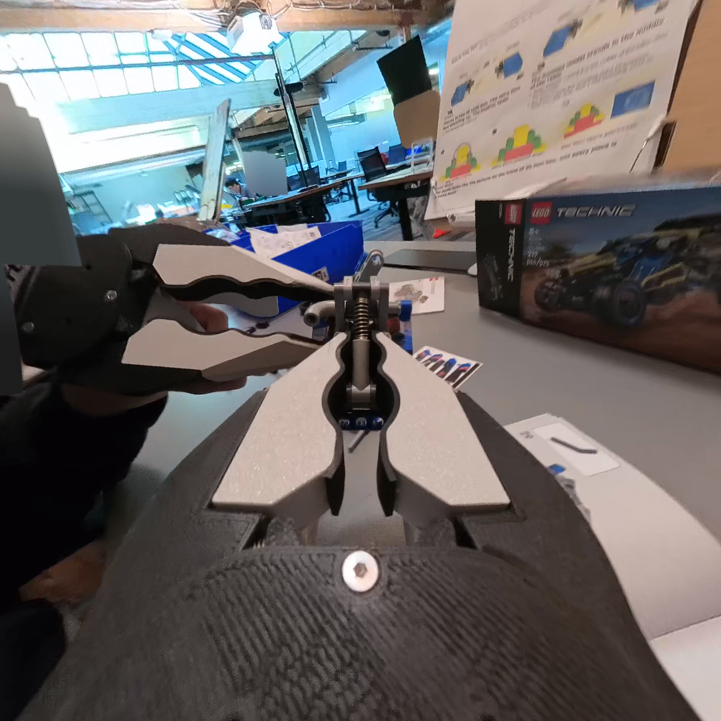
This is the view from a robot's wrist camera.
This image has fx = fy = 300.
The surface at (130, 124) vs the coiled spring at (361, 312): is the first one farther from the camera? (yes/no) yes
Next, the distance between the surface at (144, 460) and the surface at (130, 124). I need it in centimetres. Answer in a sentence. A straight line from the surface at (144, 460) to the surface at (130, 124) would be 693.4 cm long.
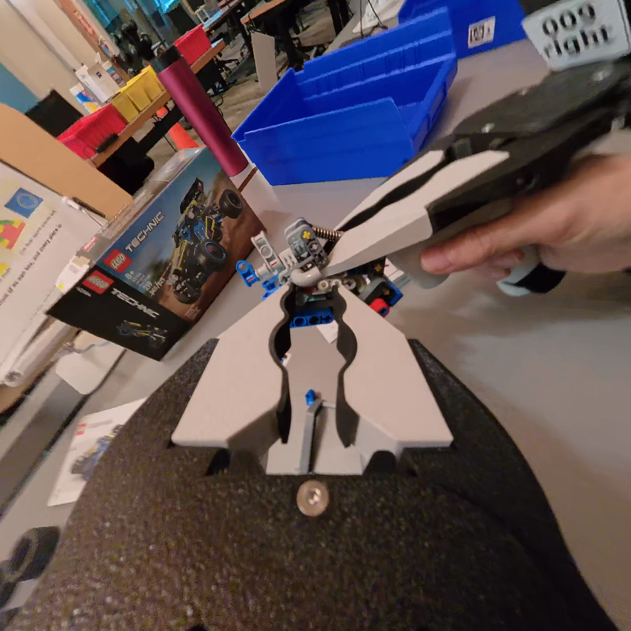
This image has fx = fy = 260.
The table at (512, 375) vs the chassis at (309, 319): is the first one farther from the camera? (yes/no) yes
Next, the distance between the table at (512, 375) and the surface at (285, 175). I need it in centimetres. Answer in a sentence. A straight line from the table at (512, 375) to the surface at (285, 175) would be 44.7 cm long.
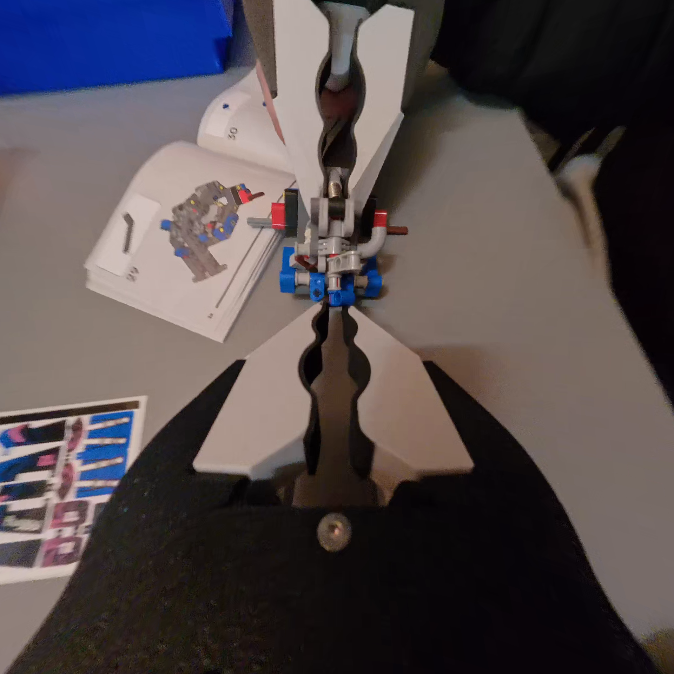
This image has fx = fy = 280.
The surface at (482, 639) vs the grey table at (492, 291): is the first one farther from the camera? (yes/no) no
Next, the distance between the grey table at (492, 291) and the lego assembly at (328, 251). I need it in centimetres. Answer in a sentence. A straight line from the grey table at (492, 291) to the lego assembly at (328, 251) would be 10.6 cm long.
